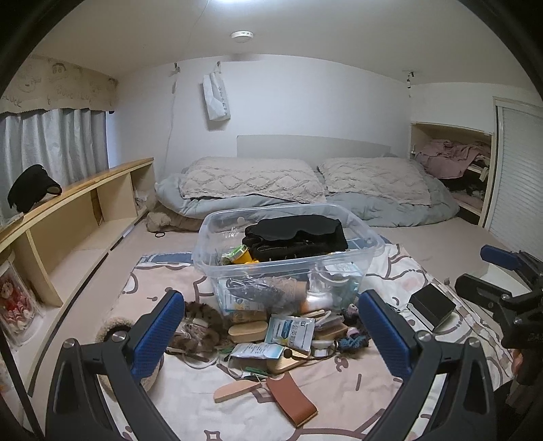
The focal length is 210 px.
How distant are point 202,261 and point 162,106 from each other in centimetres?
120.8

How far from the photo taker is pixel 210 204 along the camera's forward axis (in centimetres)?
86.0

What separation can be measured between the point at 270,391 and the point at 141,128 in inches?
57.86

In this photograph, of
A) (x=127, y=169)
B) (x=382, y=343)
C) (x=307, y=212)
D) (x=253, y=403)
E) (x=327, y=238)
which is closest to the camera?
(x=382, y=343)

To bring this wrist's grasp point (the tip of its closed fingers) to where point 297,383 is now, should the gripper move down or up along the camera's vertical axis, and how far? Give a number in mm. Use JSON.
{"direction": "down", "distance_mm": 237}

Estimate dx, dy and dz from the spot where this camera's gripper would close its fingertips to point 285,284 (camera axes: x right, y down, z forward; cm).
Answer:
(3.2, 7.1, 28.1)

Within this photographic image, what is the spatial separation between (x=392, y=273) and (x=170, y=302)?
66.9 cm

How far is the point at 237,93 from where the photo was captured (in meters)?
1.06

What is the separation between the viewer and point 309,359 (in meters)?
0.34

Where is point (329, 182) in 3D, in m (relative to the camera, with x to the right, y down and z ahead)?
(0.307, -0.258, 1.022)

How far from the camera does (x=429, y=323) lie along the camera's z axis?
0.36 meters

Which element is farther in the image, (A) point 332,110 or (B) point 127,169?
(A) point 332,110

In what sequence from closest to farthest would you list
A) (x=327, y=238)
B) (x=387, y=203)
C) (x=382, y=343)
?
(x=382, y=343)
(x=327, y=238)
(x=387, y=203)

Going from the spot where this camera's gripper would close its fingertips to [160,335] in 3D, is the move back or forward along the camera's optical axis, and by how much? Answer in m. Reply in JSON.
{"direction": "back", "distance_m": 0.052}

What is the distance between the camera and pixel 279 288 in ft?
1.34

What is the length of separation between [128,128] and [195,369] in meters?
1.42

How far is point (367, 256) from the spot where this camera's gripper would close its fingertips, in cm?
29.8

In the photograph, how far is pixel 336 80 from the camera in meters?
1.09

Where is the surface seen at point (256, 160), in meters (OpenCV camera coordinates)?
(-0.069, -0.394, 1.096)

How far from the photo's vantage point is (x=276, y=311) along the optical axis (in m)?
0.42

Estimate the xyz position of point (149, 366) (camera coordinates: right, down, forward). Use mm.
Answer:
(-51, 57, 65)

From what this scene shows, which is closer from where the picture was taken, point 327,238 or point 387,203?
point 327,238

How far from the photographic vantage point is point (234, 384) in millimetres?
296

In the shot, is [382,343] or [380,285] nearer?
[382,343]

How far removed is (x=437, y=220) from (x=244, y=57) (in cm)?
153.7

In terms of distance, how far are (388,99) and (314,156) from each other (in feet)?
2.70

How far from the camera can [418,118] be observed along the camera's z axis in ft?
3.84
